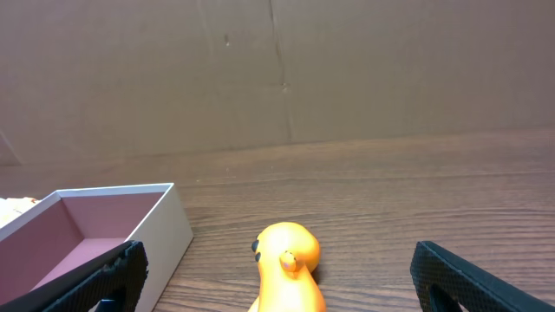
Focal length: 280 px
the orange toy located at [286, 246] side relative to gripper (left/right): Right
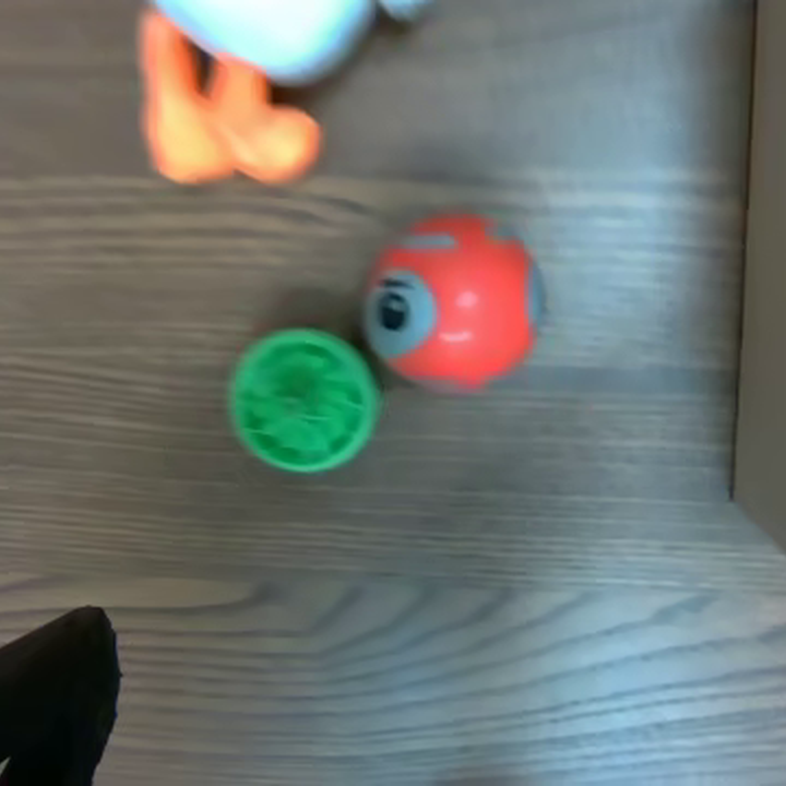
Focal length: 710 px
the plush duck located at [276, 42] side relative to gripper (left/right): Left
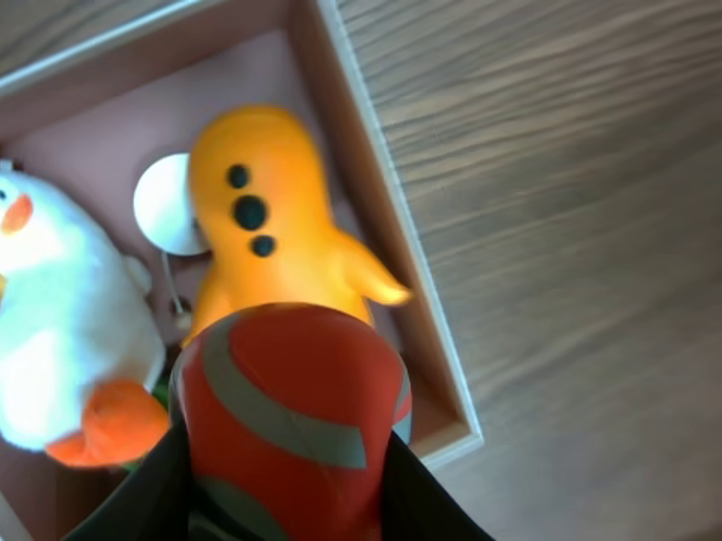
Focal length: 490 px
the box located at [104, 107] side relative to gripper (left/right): Left
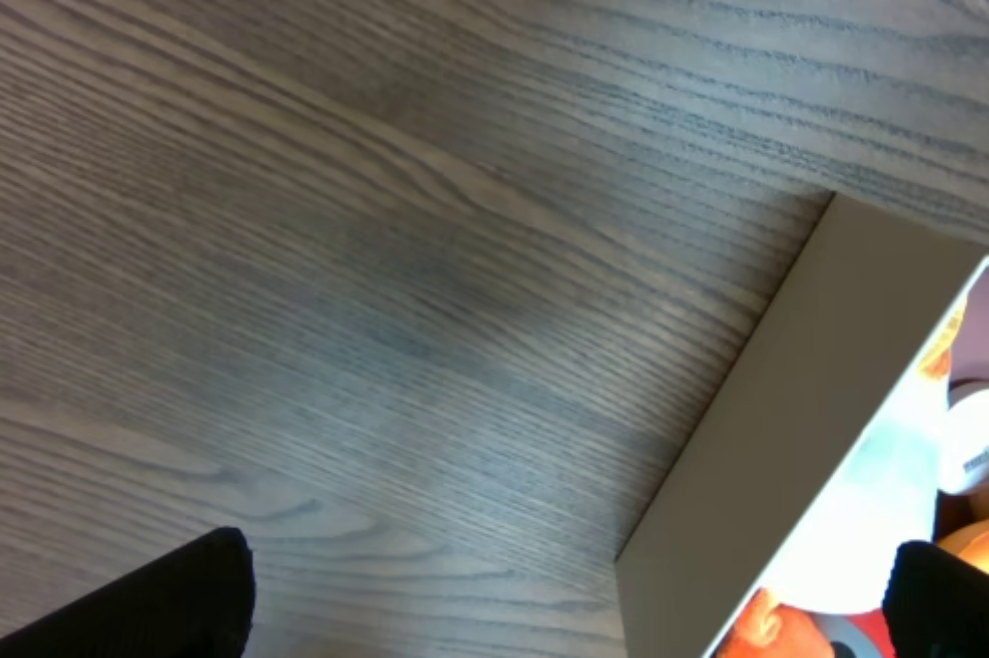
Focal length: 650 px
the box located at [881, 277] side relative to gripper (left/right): Right
